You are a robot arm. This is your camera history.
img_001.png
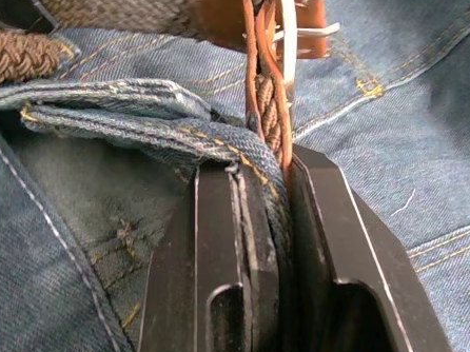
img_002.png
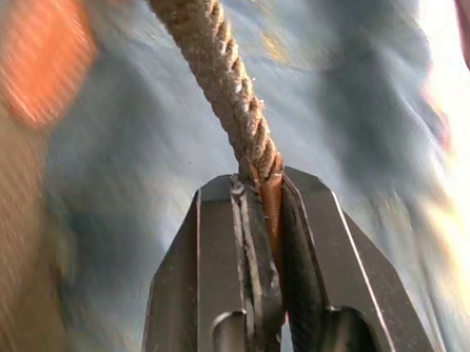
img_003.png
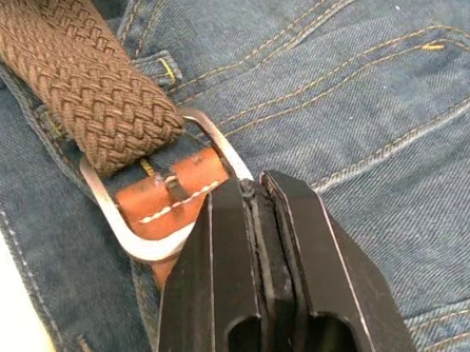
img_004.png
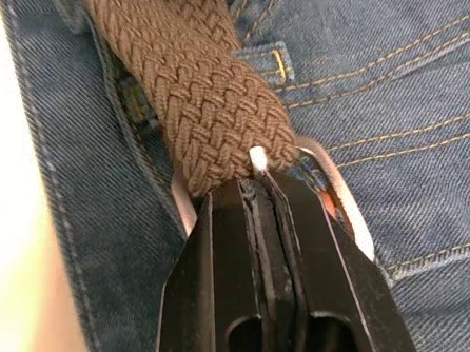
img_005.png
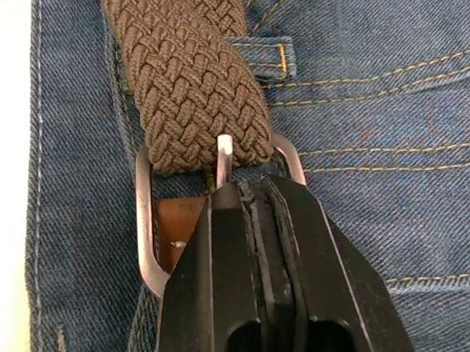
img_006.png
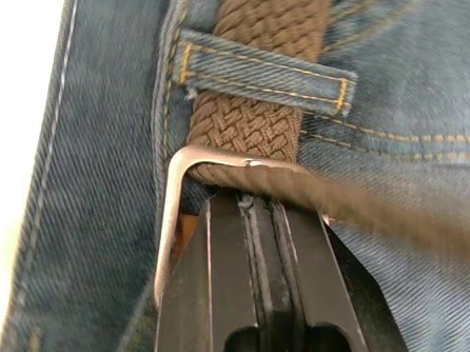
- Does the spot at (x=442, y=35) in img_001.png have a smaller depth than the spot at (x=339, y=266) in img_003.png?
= Nope.
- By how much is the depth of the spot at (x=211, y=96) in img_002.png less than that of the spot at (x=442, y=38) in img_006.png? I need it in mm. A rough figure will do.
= 51
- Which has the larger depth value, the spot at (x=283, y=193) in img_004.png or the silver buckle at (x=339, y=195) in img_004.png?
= silver buckle at (x=339, y=195) in img_004.png
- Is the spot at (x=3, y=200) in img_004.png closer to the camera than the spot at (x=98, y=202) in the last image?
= Nope.
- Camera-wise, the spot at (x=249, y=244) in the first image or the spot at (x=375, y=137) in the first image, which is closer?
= spot at (x=249, y=244) in the first image
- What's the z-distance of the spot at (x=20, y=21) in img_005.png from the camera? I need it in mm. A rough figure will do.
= 147
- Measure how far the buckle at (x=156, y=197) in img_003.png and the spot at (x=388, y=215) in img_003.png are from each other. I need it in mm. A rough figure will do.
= 71
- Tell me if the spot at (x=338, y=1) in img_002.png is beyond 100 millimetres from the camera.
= Yep.
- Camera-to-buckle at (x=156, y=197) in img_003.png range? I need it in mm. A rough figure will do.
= 110
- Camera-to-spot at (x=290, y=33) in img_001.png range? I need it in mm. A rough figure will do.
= 92
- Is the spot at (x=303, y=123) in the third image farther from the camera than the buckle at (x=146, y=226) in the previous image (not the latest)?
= Yep.
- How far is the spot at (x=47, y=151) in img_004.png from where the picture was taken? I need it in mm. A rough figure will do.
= 122
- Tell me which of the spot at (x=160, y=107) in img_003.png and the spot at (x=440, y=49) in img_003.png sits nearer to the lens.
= spot at (x=160, y=107) in img_003.png
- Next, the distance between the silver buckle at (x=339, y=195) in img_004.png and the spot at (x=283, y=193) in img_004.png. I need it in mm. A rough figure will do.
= 31
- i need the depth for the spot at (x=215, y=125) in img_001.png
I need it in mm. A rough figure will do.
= 80
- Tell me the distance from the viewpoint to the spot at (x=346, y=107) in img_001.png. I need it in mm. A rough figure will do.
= 190
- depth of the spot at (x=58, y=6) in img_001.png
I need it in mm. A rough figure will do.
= 128
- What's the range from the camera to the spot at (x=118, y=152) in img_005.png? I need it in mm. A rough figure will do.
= 114
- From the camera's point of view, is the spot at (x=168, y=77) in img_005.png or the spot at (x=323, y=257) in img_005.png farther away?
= spot at (x=168, y=77) in img_005.png
